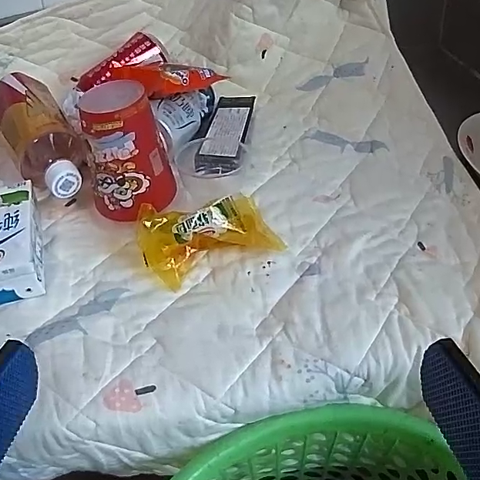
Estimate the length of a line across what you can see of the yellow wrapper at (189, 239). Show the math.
Real size ≈ 9.5 cm
Edge pixels: (142, 257), (260, 213)
Apparent size = √((260 − 142)² + (257 − 213)²) = 126 px
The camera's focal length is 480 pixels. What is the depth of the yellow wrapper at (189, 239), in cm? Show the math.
Depth = focal length × real size ÷ apparent size = 480 × 9.5 ÷ 126 = 36.2 cm
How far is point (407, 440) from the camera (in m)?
0.302
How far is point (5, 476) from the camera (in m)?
0.302
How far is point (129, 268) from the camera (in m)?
0.378
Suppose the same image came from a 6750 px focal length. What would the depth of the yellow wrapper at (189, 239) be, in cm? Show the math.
Depth = focal length × real size ÷ apparent size = 6750 × 9.5 ÷ 126 = 508.9 cm
